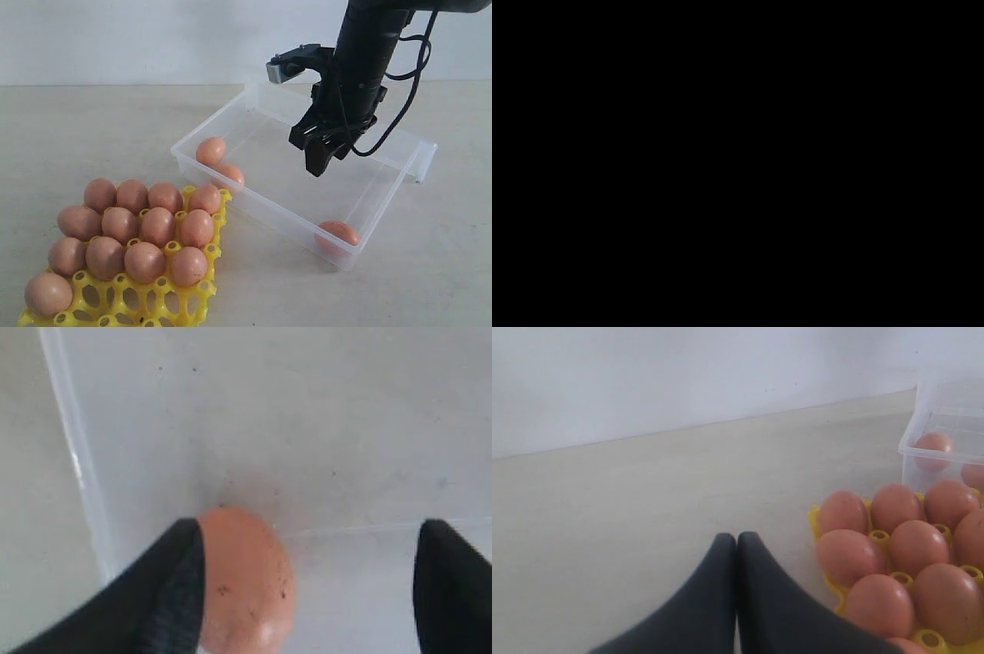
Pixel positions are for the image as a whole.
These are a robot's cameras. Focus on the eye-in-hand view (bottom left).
how much sideways and how much vertical for the gripper to target the speckled brown egg near (x=250, y=584)
Roughly is fine.
Answer: That's 2 centimetres to the left and 5 centimetres down.
How far is it, along the gripper's heading, from the fingertips to the speckled brown egg near (x=250, y=584)? Roughly is fine.
Answer: Approximately 6 centimetres.
